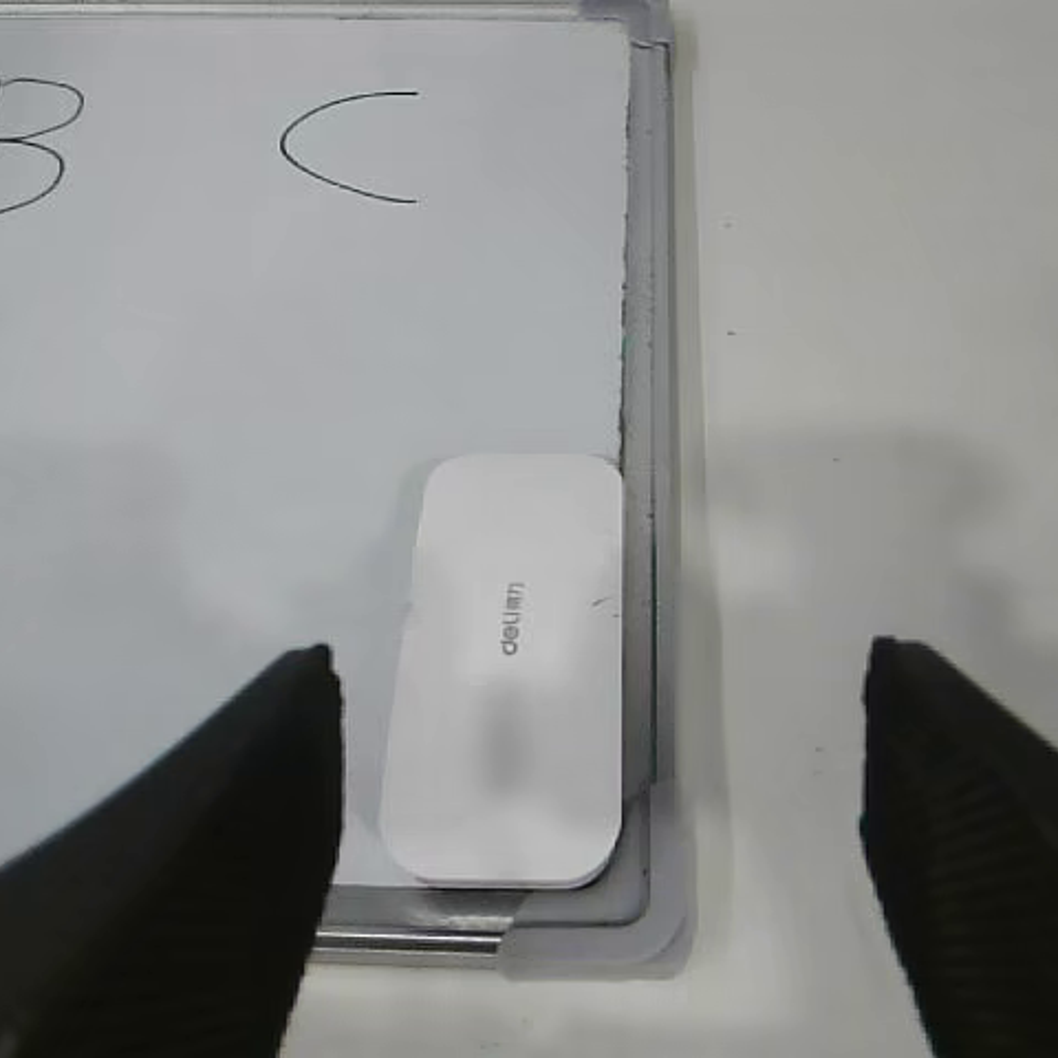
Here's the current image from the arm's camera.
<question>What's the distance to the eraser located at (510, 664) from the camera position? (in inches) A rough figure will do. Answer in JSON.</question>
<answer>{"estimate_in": 12}</answer>
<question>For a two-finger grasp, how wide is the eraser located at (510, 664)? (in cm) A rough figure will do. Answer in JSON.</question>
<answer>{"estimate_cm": 6}</answer>
